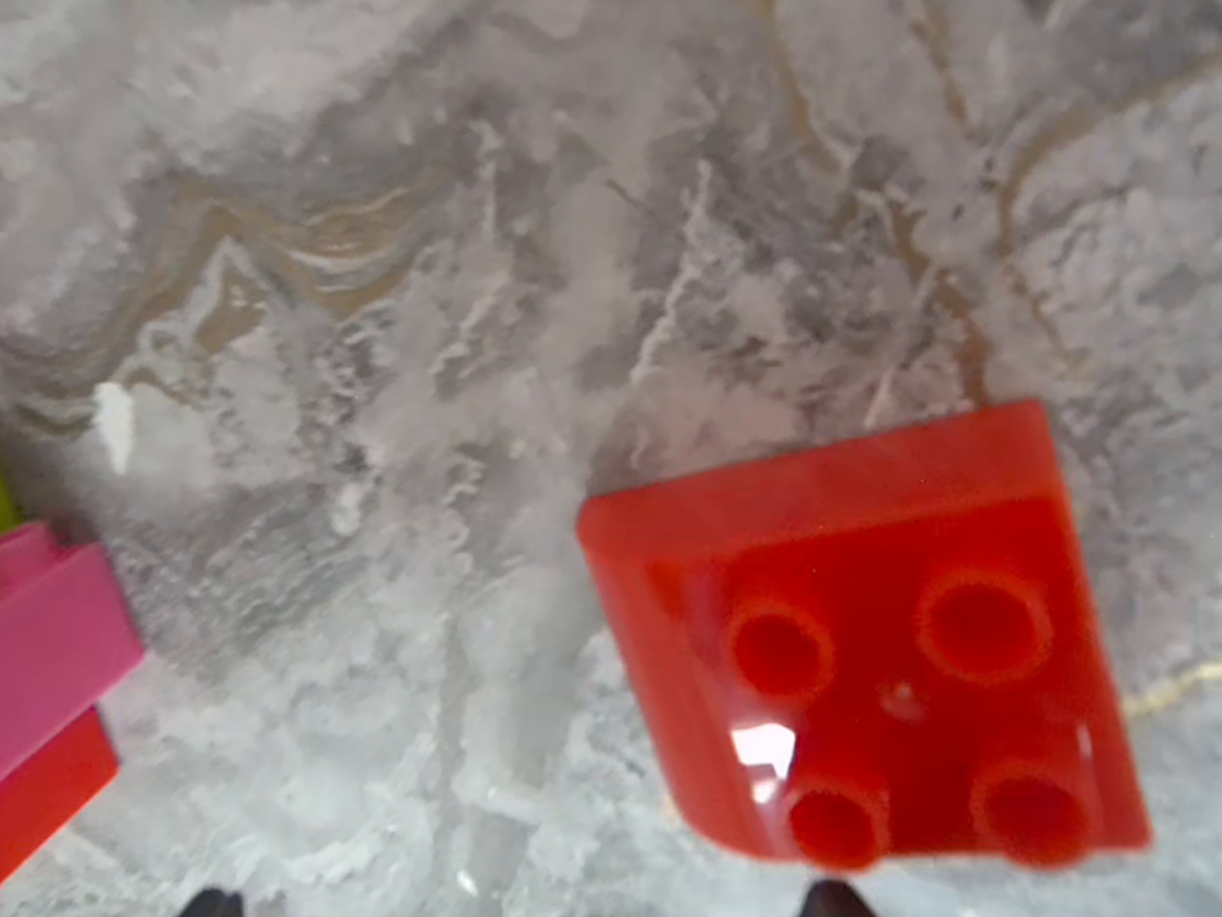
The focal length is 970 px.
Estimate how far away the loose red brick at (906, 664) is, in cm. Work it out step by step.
True size ≈ 4.2 cm
Opposite edges: (647, 726), (1098, 619)
Apparent size = sqrt((1098 - 647)^2 + (726 - 619)^2) = 464 px
Distance = focal length * true size / apparent size = 970 * 4.2 / 464 = 8.8 cm
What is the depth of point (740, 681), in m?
0.086
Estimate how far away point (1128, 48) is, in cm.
8.0
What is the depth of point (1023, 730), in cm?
8.1
